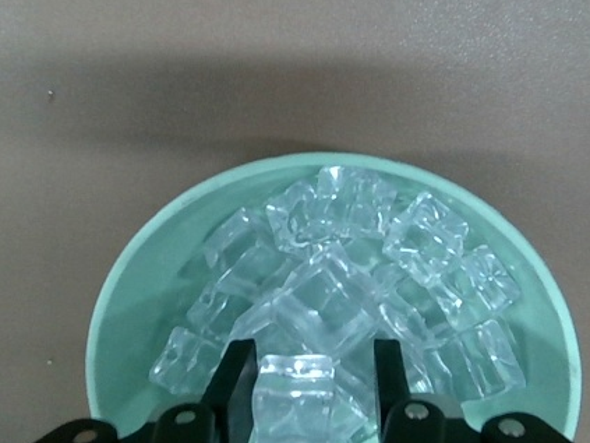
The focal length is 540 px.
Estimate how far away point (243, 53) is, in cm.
17.8
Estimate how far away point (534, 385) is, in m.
0.153
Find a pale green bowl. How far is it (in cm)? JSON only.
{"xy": [145, 296], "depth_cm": 15.9}
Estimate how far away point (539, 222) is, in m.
0.185
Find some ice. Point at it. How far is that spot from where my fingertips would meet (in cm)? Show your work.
Where the fingertips would meet: at (313, 369), depth ≈ 16.4 cm
Ice: at (295, 386), depth ≈ 15.1 cm
Forward = object depth - fingertip depth = 15.1 - 16.4 = -1.3 cm
Right of the fingertips ≈ -0.4 cm
Down from the fingertips ≈ 0.0 cm
Distance = sqrt(forward^2 + right^2 + down^2) = sqrt((-1.3)^2 + (-0.4)^2 + 0.0^2) = 1.4 cm
